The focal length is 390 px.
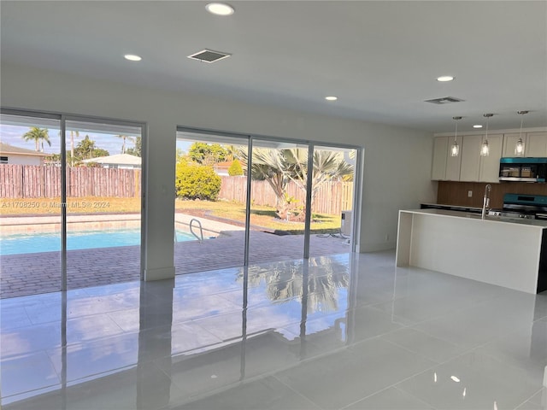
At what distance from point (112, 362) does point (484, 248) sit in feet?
16.7

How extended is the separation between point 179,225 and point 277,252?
2000mm

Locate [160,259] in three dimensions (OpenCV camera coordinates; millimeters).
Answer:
(-1505, 721, 5238)

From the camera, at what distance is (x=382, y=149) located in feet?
24.9

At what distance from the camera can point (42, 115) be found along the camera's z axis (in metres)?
4.35

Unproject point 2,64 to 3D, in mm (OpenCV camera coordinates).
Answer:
(-2729, -1418, 3977)

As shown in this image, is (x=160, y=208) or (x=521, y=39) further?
(x=160, y=208)

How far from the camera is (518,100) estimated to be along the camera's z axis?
484 centimetres

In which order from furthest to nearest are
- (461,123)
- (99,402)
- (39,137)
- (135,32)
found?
(461,123) → (39,137) → (135,32) → (99,402)

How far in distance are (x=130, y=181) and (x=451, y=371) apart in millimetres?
4087

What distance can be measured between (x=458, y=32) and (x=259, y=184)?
154 inches

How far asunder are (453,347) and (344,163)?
4.47 metres

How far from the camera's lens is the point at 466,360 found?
3178 millimetres

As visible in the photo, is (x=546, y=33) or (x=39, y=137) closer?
(x=546, y=33)

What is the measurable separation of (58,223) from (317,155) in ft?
13.8

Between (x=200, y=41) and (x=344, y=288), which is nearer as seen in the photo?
(x=200, y=41)

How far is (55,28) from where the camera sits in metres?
2.93

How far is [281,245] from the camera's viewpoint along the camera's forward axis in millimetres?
7039

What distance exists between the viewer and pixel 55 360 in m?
2.95

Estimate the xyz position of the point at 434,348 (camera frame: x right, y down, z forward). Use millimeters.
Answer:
(1382, 1228, 3381)

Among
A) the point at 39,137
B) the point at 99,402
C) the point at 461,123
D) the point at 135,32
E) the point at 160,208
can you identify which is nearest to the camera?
the point at 99,402

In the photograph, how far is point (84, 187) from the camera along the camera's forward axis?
15.6 ft

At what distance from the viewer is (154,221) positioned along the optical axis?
5137 millimetres
